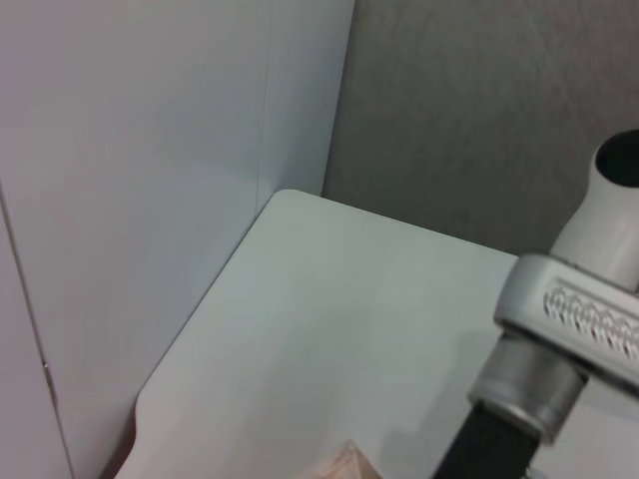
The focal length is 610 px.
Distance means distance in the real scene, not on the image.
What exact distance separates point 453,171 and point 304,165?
0.305m

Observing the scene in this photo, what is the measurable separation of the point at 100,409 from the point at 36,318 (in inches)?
6.12

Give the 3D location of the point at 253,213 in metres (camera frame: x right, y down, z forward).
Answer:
(-0.074, -0.036, 0.748)

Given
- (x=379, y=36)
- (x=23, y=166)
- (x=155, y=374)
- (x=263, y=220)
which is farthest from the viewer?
(x=379, y=36)

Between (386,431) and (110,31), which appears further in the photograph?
(386,431)

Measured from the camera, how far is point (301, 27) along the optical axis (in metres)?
0.709

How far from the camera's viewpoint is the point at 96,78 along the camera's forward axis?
357mm

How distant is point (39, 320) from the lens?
377 mm

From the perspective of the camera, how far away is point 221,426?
1.832 ft

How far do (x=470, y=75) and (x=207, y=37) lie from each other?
1.955 feet

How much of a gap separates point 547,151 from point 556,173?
0.047 m

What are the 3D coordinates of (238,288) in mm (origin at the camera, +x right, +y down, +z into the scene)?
(-84, 53, 684)

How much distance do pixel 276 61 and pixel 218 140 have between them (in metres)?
0.148

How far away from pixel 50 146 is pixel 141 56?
9.7 centimetres

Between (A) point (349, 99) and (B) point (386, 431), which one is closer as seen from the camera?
(B) point (386, 431)

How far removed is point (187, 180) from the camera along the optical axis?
52.4 cm

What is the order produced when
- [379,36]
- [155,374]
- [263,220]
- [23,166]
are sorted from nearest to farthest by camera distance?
[23,166], [155,374], [263,220], [379,36]

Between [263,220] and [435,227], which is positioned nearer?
[263,220]

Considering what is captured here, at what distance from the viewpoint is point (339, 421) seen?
1.890 feet

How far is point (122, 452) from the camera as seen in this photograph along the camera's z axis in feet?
1.883

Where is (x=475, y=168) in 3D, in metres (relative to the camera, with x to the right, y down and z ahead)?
(0.286, -0.130, 1.071)

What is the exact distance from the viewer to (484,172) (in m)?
1.072

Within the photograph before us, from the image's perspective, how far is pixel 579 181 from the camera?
103.9cm
